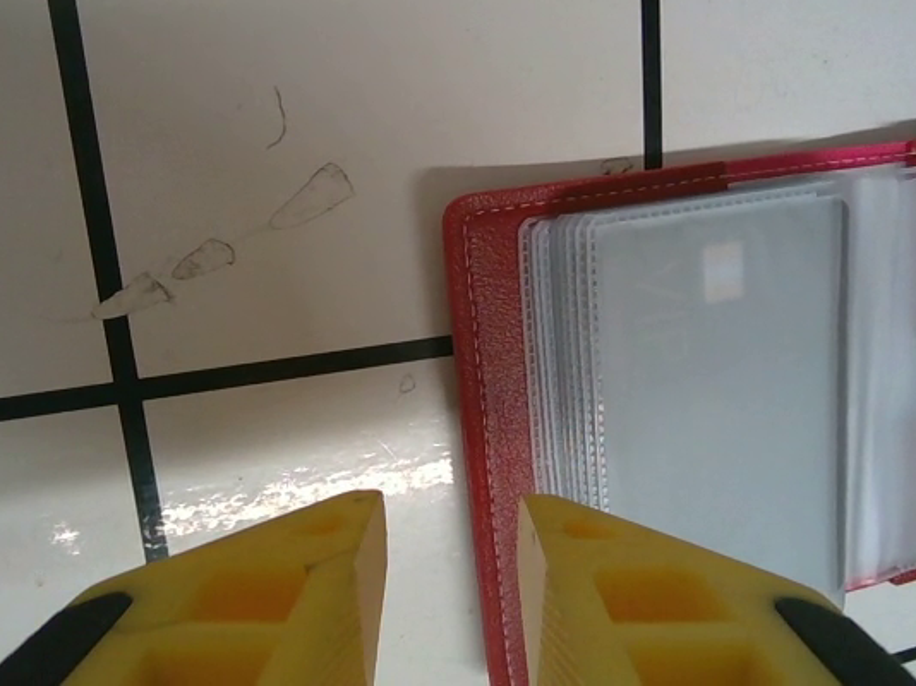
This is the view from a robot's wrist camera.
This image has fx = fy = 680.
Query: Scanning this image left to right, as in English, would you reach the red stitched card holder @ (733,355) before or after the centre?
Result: after
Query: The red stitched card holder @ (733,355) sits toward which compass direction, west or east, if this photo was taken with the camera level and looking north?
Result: east
